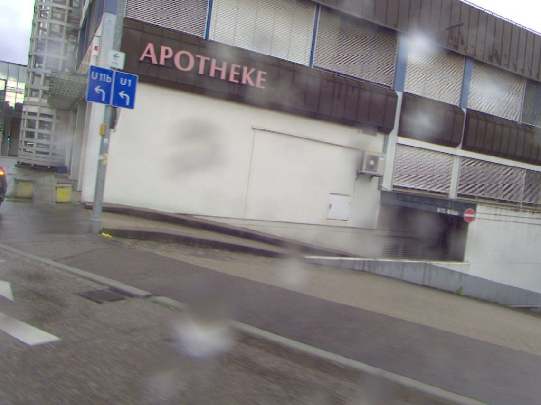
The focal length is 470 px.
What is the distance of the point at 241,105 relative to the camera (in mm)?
14729

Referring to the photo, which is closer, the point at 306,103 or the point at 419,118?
the point at 306,103

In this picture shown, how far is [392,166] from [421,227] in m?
2.90

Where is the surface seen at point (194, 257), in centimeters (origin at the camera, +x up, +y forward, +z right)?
(-94, 845, -132)

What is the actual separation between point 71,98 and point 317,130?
9476 mm

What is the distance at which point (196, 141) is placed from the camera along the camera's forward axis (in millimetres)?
14277

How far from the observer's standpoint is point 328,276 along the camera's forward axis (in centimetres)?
904

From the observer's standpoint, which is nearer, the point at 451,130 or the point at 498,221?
the point at 498,221

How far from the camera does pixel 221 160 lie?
14.7 meters

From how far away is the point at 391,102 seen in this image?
1675 centimetres

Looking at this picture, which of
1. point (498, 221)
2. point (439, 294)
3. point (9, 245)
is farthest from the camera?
point (498, 221)

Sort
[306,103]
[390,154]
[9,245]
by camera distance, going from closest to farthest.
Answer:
[9,245], [306,103], [390,154]

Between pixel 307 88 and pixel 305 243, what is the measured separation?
16.7ft

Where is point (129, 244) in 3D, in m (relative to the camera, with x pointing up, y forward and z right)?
(-0.73, 8.72, -2.51)

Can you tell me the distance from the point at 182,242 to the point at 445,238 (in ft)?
42.1

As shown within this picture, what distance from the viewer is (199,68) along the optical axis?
13.7 m

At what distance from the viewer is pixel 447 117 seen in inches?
706

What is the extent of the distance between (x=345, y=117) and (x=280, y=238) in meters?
4.59

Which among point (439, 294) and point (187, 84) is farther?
point (187, 84)

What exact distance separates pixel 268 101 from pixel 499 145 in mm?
10907

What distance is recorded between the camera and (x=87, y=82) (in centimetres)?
861

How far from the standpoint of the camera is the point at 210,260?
8.44 m

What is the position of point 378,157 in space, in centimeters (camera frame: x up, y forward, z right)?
(156, 1643, 385)
